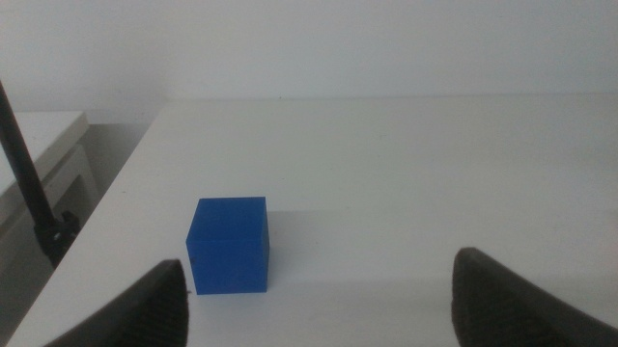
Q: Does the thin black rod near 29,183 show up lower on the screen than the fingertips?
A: no
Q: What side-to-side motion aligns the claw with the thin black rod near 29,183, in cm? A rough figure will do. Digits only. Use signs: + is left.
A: +29
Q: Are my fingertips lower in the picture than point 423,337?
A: no
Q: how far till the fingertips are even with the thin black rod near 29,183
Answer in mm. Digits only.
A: 317
